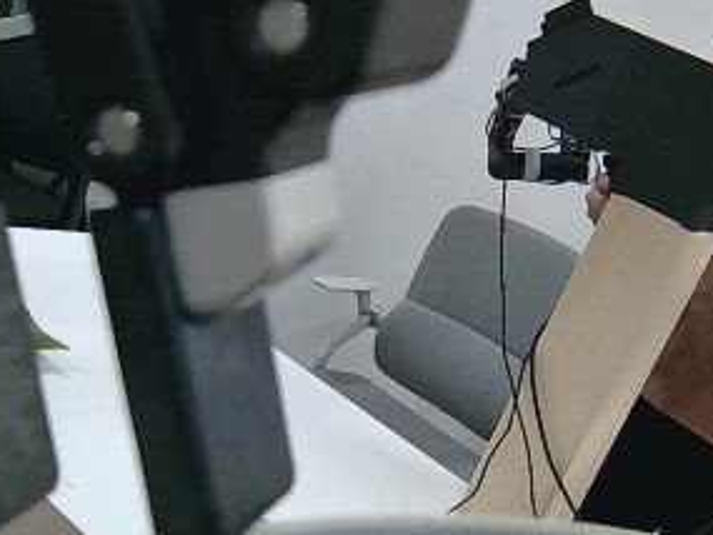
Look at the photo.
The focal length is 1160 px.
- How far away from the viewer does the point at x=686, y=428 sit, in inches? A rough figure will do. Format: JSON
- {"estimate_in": 63}
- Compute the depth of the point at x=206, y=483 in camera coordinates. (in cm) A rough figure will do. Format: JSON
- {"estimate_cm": 18}
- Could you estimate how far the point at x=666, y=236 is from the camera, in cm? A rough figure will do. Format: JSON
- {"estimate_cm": 117}
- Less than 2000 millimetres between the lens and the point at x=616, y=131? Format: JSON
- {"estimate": true}
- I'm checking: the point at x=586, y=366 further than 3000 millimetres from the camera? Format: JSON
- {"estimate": false}
